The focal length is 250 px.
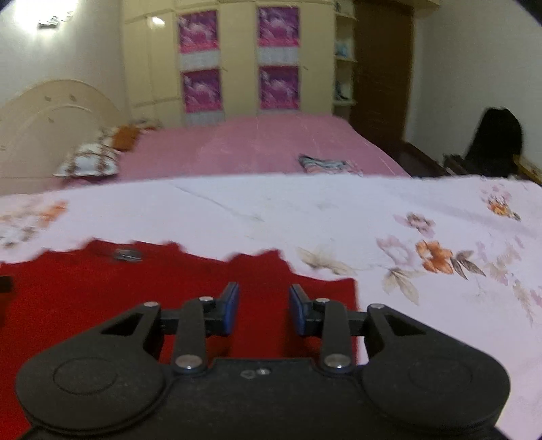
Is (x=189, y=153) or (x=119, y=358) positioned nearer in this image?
(x=119, y=358)

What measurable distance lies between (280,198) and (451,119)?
2.694m

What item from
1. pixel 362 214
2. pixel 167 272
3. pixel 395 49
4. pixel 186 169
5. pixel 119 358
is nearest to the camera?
pixel 119 358

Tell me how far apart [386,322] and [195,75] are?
251.2cm

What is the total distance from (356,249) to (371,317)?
0.622ft

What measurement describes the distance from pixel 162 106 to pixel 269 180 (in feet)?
7.652

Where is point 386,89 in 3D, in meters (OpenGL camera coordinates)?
(1.436, 1.666, -2.385)

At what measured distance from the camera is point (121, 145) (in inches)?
58.04

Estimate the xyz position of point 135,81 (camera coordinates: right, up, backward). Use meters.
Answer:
(-1.288, 1.477, -1.922)

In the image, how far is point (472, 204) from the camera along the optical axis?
32.1 cm

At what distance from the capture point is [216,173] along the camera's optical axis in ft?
3.112

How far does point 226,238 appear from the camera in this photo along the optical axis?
283 millimetres

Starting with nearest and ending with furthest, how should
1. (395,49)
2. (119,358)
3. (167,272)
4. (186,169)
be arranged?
(119,358), (167,272), (186,169), (395,49)

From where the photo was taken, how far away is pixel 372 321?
0.081m

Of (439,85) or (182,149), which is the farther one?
(439,85)

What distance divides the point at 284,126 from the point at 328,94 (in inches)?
41.63

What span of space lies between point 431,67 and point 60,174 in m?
3.486

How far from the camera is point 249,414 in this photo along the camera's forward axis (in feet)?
0.131

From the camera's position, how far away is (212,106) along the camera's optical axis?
7.166 feet

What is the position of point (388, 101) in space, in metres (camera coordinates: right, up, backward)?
(1.481, 1.552, -2.479)

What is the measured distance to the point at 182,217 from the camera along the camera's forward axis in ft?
1.034

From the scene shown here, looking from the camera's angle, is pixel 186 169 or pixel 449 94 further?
pixel 449 94

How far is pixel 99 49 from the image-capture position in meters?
1.352
